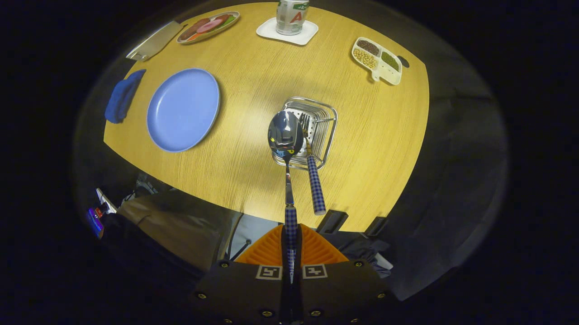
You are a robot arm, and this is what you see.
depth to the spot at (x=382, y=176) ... 13 inches
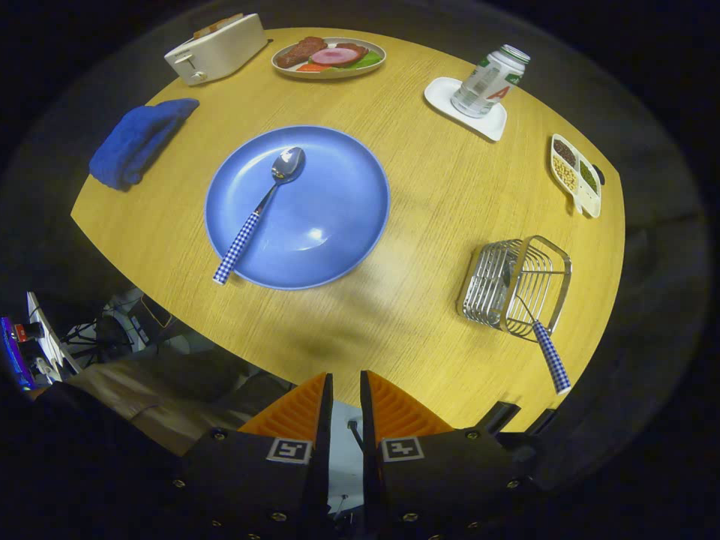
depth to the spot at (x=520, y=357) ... 11 inches
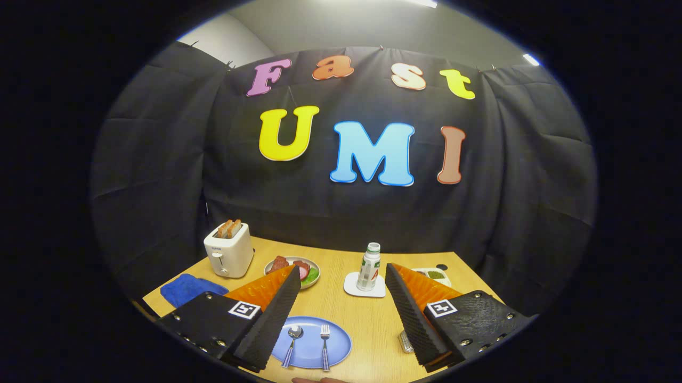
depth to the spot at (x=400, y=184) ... 28 inches
